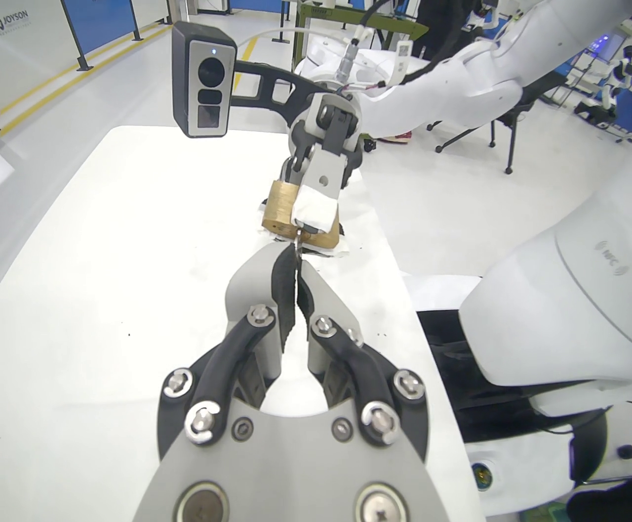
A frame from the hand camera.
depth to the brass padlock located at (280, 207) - 13.1 cm
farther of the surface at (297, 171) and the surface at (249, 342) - The surface at (297, 171)
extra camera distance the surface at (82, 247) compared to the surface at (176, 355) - 6.6 cm
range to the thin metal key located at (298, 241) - 13.2 cm
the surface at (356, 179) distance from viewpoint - 52.7 cm
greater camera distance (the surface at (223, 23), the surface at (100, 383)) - The surface at (223, 23)
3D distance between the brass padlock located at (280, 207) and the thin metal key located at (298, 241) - 2.1 cm
